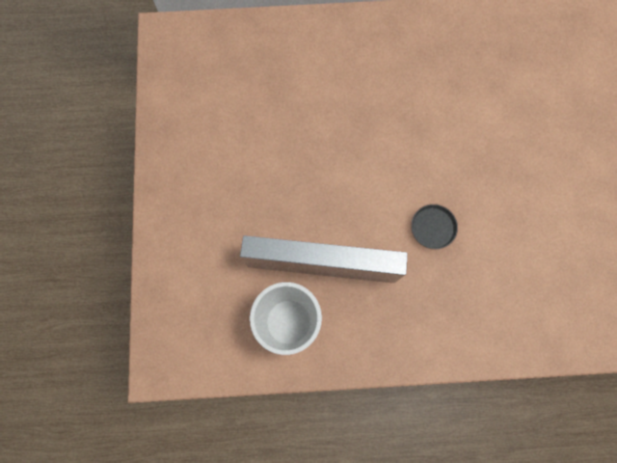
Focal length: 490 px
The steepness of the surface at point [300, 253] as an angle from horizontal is 0°.
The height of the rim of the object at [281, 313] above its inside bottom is 9 cm.
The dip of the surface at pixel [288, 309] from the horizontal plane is 0°.
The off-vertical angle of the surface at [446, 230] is 90°.
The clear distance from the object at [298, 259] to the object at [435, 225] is 4 cm.
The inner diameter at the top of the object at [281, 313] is 8 cm.
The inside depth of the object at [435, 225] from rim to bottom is 1 cm.
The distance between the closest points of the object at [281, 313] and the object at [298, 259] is 3 cm.
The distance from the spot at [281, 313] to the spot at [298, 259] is 11 cm.
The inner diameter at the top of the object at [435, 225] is 7 cm.
